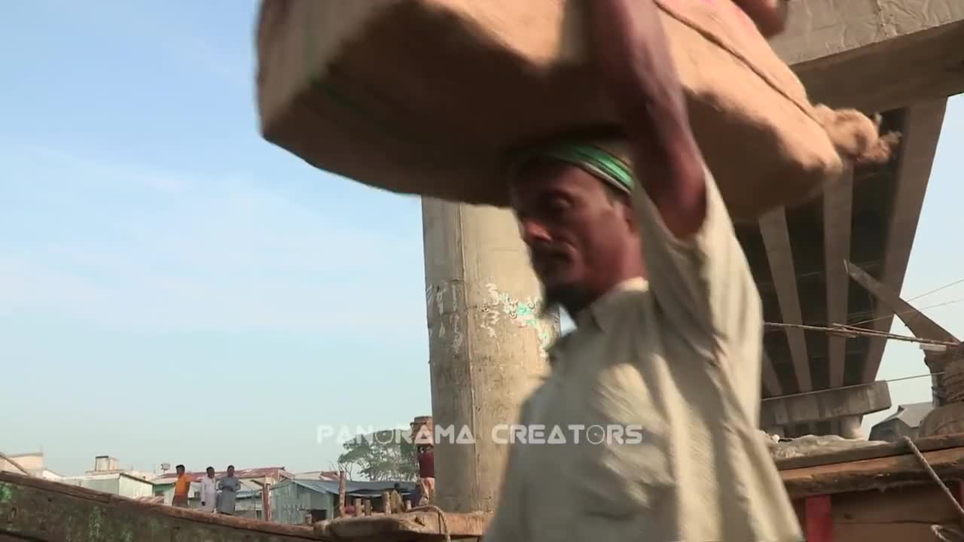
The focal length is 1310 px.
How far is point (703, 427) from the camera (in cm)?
213.9
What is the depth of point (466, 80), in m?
2.180
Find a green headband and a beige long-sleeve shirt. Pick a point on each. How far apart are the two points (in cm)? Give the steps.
Green headband: at (586, 162), depth ≈ 222.8 cm
Beige long-sleeve shirt: at (657, 408), depth ≈ 214.0 cm
Offset in the image plane ≈ 42.4 cm
Depth offset = 222.8 - 214.0 = 8.8 cm
Distance = √(offset in the image plane² + depth offset²) = √(42.4² + 8.8²) = 43.3 cm
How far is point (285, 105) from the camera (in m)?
2.231
